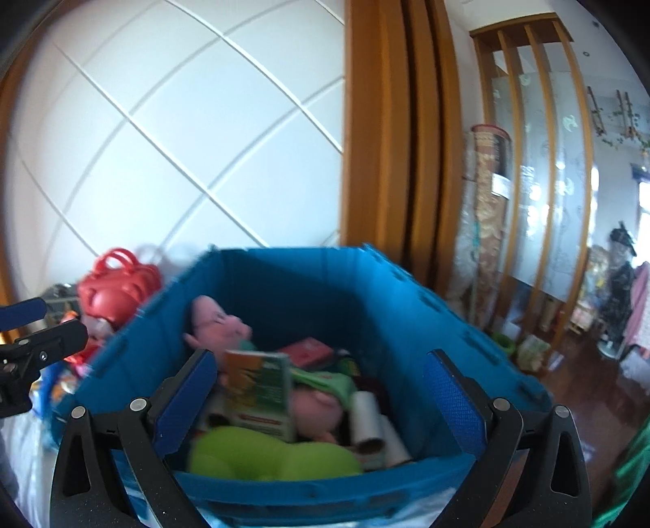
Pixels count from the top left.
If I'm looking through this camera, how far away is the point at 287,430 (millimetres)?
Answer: 273 millimetres
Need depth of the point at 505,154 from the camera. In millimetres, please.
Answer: 810 millimetres
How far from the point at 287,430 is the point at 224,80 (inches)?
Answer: 36.2 inches
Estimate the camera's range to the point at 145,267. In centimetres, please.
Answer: 61.4 centimetres
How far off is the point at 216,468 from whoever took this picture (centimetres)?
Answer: 17.8 centimetres
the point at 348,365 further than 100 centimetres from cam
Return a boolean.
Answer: false
